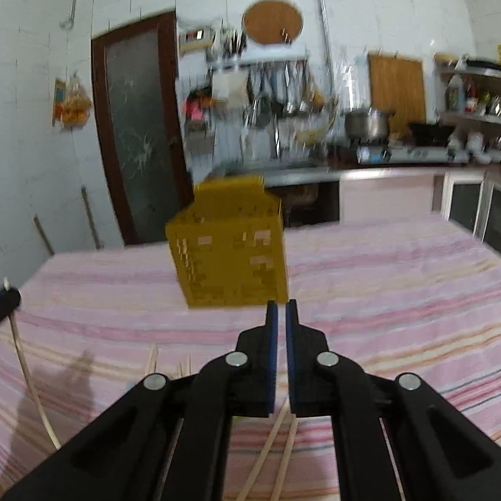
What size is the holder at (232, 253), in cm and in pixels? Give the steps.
Actual size ≈ 18.9 cm
Edges: (220, 177), (230, 307)
Size in pixels = √((230 − 220)² + (307 − 177)²) = 130 px
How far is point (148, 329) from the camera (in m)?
0.325
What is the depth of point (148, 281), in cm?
43.6
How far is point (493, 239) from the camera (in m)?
1.172
